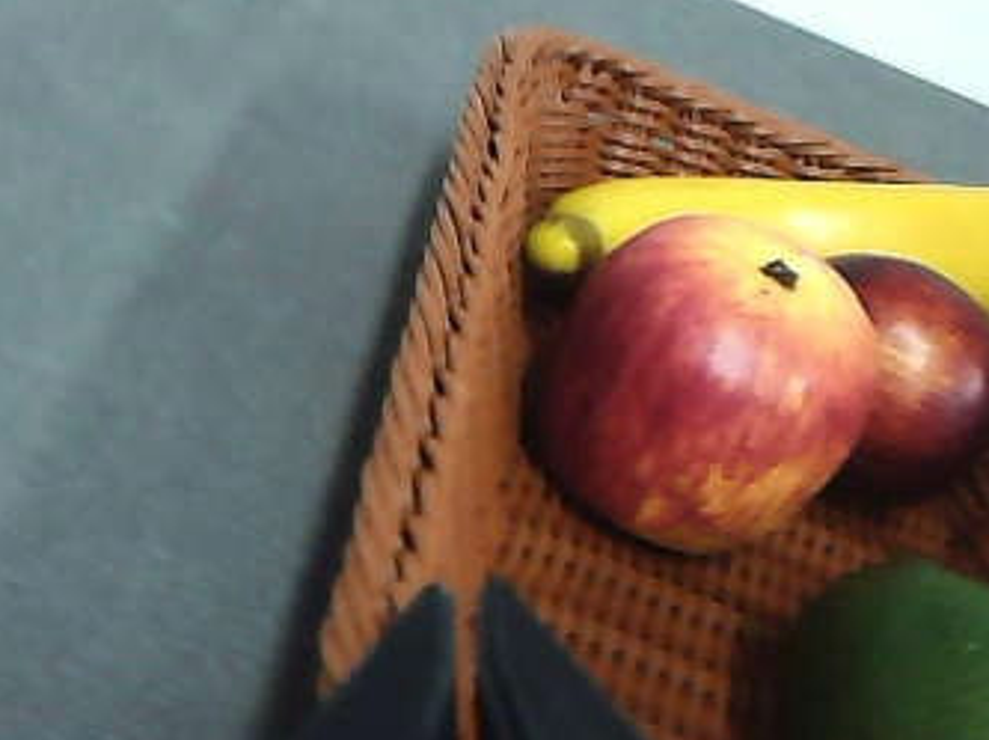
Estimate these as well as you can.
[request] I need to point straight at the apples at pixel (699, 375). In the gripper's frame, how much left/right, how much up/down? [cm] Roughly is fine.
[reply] Right by 5cm, down by 4cm
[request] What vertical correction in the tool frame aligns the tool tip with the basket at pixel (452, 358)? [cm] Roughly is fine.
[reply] Down by 3cm
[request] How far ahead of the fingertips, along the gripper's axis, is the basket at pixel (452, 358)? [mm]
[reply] 126mm
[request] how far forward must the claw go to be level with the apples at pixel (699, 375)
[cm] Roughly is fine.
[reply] 15cm
